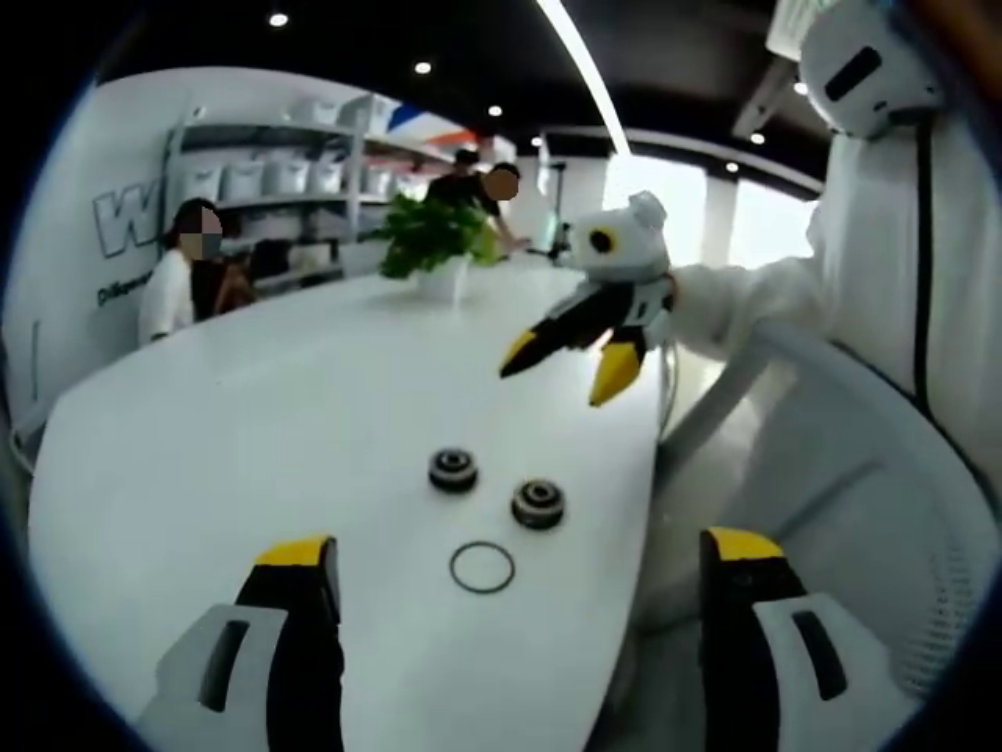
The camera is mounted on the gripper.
<question>From where the camera sits, is the small metal wheel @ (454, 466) closer or farther than the green plant?</question>
<answer>closer</answer>
<question>Does the small metal wheel span more than 0.8 in in width? (yes/no)</question>
<answer>yes</answer>
<question>Within the camera frame, is the green plant situated up or down from the small metal wheel?</question>
<answer>up</answer>
